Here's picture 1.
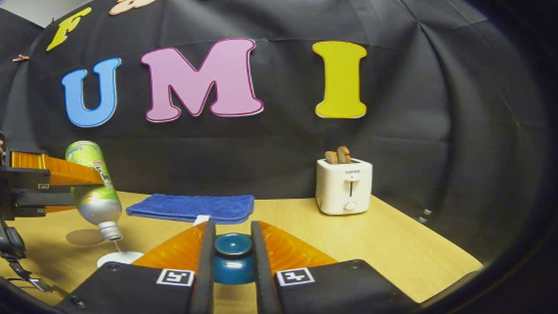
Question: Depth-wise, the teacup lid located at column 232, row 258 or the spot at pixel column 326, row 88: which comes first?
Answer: teacup lid located at column 232, row 258

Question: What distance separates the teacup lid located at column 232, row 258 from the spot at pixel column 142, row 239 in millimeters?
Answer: 325

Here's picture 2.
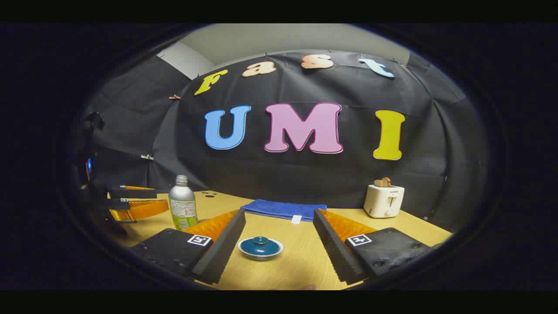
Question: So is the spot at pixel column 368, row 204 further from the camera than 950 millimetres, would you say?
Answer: No

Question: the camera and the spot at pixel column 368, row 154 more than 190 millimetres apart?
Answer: Yes

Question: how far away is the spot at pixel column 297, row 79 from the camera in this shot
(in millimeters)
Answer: 485

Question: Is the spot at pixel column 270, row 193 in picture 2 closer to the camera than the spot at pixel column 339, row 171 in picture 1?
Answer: No

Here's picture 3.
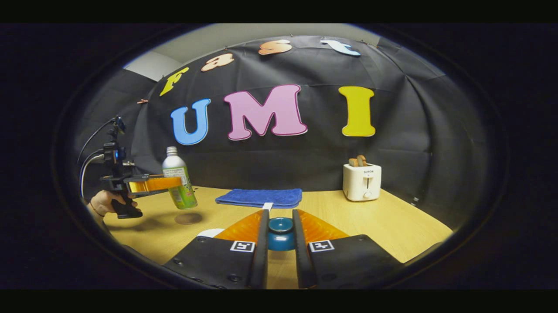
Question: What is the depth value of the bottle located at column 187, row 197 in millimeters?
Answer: 233

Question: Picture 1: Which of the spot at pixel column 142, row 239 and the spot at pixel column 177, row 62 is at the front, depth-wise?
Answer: spot at pixel column 142, row 239

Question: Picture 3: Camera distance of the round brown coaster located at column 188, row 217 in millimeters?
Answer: 309

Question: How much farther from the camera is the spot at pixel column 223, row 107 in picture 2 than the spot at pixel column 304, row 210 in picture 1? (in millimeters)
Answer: 125

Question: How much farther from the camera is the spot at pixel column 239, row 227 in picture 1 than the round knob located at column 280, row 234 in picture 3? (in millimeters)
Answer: 296

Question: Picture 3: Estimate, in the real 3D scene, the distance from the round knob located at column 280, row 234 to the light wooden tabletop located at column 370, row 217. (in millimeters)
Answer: 293

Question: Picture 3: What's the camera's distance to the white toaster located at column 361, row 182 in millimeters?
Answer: 346

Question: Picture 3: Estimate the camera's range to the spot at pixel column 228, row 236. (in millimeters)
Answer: 81

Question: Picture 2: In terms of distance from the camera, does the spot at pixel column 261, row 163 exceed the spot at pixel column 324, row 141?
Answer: Yes

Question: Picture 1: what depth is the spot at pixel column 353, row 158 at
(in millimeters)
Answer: 507

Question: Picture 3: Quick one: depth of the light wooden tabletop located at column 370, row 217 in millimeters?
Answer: 253

